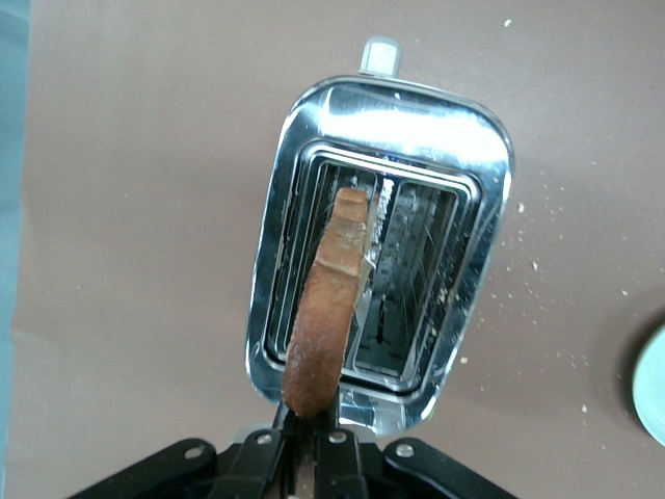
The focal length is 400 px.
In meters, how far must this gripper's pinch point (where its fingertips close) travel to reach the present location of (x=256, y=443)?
0.051

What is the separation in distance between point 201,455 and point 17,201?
0.541 m

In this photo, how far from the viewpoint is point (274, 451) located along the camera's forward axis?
111 mm

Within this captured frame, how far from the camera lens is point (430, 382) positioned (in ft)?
0.941

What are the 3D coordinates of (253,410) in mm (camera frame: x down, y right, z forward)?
(206, -110, 529)

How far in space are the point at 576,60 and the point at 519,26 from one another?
0.063 metres

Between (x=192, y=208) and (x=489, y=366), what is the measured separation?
1.287 feet

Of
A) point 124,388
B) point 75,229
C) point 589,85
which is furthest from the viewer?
point 124,388

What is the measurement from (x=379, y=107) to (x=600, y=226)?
0.307 metres

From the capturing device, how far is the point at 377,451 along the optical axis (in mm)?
117

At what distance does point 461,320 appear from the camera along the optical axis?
271 mm

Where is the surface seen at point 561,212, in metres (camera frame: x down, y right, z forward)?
(-0.043, 0.233, 0.414)

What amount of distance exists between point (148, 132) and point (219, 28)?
5.42 inches

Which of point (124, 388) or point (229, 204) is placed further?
point (124, 388)

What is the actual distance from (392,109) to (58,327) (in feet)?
1.762

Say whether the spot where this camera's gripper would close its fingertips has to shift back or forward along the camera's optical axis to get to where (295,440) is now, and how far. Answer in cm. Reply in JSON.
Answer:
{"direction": "back", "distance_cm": 3.1}

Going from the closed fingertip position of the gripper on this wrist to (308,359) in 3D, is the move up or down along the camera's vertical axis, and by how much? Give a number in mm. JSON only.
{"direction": "up", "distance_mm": 28}

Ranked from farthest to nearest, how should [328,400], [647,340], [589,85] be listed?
[647,340] > [589,85] > [328,400]

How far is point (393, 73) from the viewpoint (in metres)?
0.282

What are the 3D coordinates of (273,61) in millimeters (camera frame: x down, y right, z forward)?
(-198, -64, 412)

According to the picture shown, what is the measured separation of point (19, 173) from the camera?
484 millimetres

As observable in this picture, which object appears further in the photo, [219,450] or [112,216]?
[219,450]

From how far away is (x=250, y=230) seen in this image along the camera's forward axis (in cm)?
46.3

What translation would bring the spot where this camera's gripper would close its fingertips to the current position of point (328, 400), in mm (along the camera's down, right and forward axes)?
(-11, 8, -25)

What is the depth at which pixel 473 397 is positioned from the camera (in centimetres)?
48.3

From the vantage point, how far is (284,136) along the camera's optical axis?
0.252m
